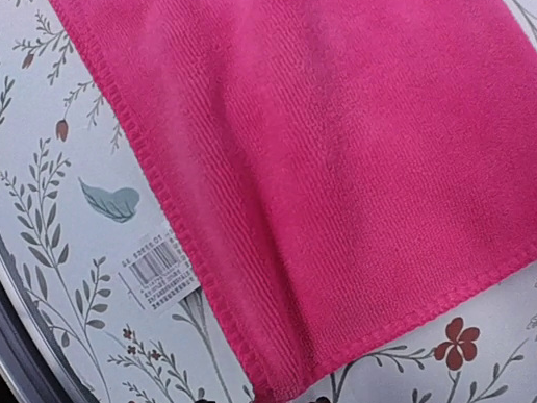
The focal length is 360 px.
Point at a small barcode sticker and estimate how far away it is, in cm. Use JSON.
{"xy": [156, 275], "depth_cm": 12.3}
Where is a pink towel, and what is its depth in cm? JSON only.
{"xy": [360, 151], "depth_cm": 10.4}
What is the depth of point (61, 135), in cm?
12.4
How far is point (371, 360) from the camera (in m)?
0.114
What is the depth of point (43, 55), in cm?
12.3
